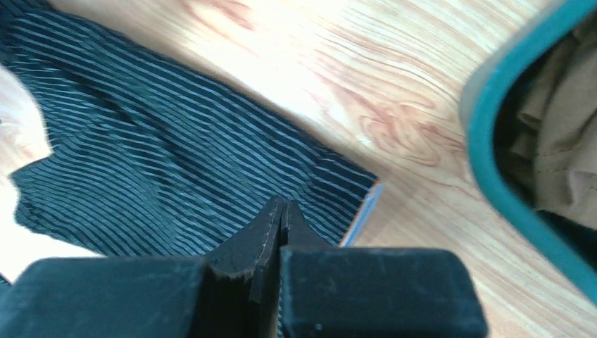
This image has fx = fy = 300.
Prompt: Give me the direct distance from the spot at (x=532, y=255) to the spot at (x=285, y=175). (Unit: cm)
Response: Approx. 13.7 cm.

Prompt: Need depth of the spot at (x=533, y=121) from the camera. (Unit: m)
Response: Approx. 0.089 m.

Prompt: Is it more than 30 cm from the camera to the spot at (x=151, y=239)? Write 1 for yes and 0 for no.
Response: 0

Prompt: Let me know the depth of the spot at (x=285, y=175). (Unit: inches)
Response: Approx. 7.0 in.

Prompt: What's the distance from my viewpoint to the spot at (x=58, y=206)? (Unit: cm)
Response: Approx. 24.2 cm.

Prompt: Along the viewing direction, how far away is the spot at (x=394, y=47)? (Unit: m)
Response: Approx. 0.149 m.

